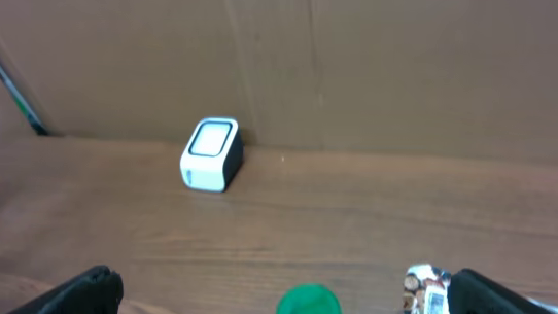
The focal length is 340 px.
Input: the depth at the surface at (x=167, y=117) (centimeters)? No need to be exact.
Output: 78 cm.
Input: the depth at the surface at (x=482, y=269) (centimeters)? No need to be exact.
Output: 42 cm.
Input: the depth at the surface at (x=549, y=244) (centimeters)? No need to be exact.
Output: 43 cm.
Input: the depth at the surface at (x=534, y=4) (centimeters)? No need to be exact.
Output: 43 cm.
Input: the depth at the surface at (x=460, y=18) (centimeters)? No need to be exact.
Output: 46 cm.
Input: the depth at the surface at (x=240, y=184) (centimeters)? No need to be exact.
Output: 64 cm.
